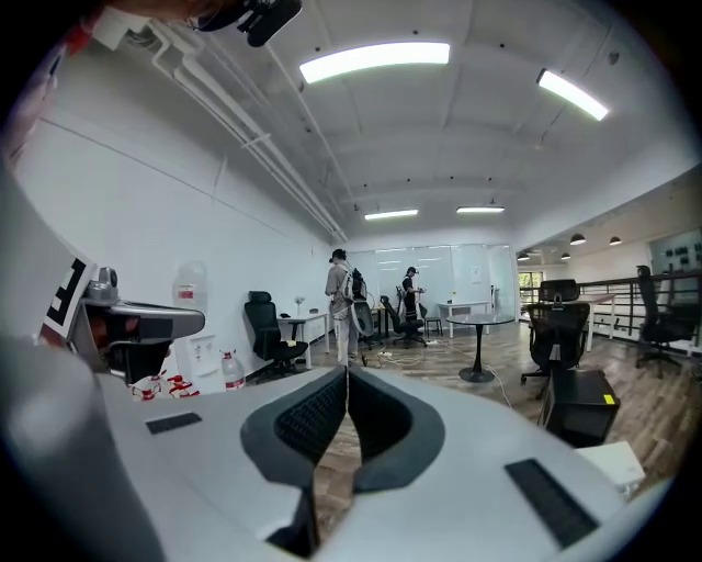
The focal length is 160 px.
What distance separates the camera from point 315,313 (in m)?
2.771

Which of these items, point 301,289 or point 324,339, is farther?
point 324,339

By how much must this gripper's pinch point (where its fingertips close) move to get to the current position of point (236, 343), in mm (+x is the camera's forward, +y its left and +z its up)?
(1478, 1283, -609)

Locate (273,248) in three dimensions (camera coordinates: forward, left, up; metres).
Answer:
(2.387, 1.198, 0.546)

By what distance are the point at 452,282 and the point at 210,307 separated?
16.467 feet

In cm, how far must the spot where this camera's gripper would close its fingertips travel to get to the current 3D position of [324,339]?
399.9

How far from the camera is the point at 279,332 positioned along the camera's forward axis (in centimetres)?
204.0

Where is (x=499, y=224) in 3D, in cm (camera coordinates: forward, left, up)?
(387.9, -449.8, 181.0)

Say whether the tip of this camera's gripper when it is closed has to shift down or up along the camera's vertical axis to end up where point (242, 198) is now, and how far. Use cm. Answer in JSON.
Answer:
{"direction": "up", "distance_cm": 114.3}

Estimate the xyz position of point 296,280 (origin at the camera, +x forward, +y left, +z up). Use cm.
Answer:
(298.3, 101.5, 6.6)

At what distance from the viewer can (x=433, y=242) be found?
14.249ft

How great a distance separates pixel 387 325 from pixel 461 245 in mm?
3106

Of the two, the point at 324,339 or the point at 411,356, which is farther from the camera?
the point at 324,339

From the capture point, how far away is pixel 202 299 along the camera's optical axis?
106.3cm

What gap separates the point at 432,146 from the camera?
238.2 cm

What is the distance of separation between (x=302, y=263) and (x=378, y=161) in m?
2.612

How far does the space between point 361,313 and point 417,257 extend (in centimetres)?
308.7

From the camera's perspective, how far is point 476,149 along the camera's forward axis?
7.296 feet

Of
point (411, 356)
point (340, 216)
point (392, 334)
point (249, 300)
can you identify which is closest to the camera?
point (249, 300)

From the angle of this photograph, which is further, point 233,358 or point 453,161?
point 453,161

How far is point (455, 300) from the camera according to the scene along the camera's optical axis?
3463 mm

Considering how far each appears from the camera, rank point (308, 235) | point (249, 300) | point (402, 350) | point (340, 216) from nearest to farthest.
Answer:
1. point (249, 300)
2. point (402, 350)
3. point (308, 235)
4. point (340, 216)

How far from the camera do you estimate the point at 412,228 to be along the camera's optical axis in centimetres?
449.8

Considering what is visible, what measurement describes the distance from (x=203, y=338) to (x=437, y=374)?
242.3 cm

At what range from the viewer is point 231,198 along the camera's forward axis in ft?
5.183

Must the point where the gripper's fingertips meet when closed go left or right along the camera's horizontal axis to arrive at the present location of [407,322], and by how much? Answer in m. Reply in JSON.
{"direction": "right", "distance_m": 1.092}

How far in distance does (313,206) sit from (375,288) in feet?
8.883
